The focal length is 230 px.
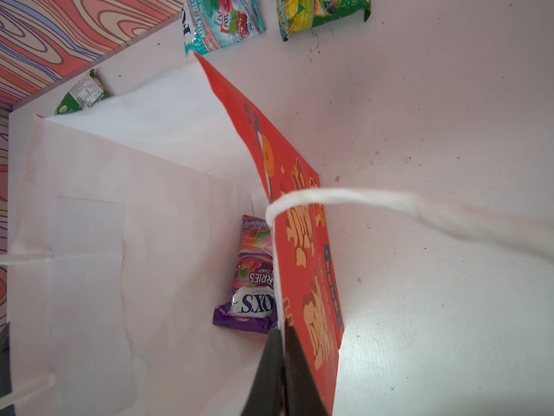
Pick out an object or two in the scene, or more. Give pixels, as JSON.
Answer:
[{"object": "paper bag", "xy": [104, 216]}]

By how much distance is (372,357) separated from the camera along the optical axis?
0.998 ft

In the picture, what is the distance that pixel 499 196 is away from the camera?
279mm

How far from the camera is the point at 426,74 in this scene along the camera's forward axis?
318 millimetres

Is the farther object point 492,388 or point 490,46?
point 490,46

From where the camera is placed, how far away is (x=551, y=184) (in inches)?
10.44

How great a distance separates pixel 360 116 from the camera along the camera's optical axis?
13.36 inches

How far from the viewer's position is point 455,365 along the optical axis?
276mm

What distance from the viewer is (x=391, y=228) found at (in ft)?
1.023

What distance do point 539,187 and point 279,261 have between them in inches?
13.87

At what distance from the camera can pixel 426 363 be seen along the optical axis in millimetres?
285

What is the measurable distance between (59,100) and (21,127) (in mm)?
148

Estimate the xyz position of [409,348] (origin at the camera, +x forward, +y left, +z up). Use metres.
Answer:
(0.292, -0.168, -0.166)

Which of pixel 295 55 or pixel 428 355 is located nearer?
pixel 428 355

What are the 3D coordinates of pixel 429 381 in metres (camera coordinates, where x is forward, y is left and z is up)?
(0.283, -0.186, -0.198)

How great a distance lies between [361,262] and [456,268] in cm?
11.1

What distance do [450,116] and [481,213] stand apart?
123 mm
